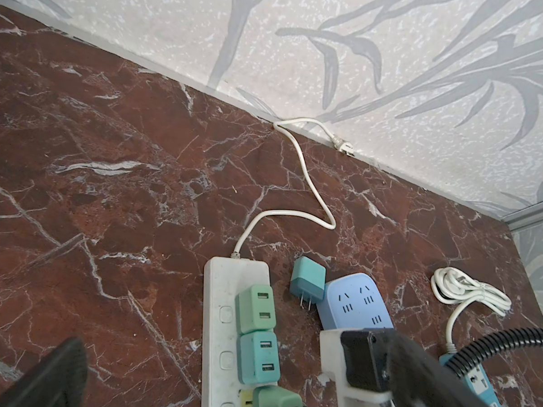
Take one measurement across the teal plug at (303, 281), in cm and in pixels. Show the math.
Actual size ≈ 4.6 cm
Edge pixels: (291, 279), (323, 286)
Size in the image = √((323 − 291)² + (286 − 279)²) = 33 px
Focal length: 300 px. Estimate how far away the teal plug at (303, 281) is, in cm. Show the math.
Depth = focal length × actual size / size in the image = 300 × 4.6 / 33 = 41.8 cm
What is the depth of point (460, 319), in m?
0.530
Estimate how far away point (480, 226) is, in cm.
69.0
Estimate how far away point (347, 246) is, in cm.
49.8
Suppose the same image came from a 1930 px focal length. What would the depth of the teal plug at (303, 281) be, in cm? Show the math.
Depth = focal length × actual size / size in the image = 1930 × 4.6 / 33 = 269.0 cm
